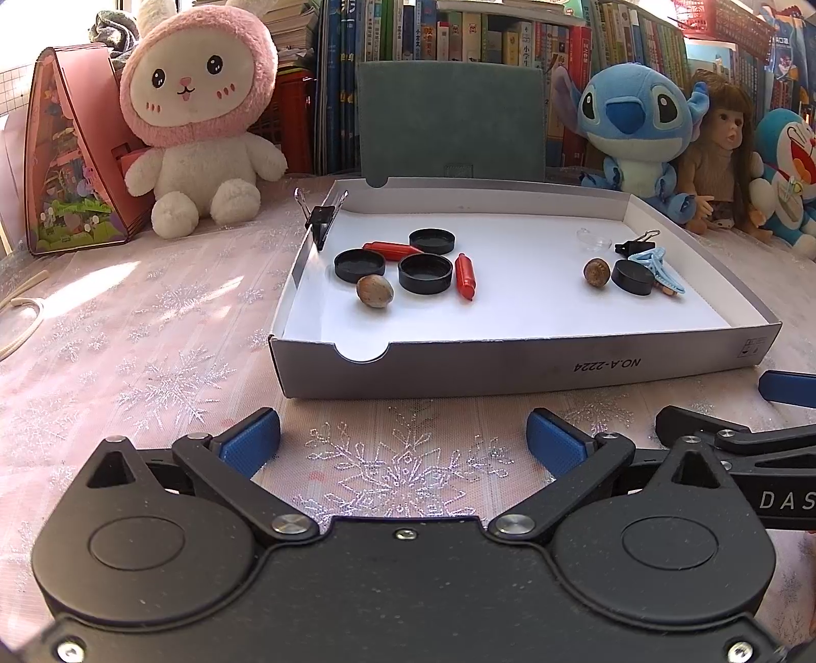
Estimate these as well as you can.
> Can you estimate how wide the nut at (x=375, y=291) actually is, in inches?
0.8 in
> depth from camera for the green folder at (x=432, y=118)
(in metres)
0.373 m
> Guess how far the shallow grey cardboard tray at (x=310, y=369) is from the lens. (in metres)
0.151 m
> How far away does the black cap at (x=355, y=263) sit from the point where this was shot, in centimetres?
25.2 cm
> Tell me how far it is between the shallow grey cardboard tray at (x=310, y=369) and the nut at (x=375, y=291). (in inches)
2.8 in
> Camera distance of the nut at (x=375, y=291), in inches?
8.2 in
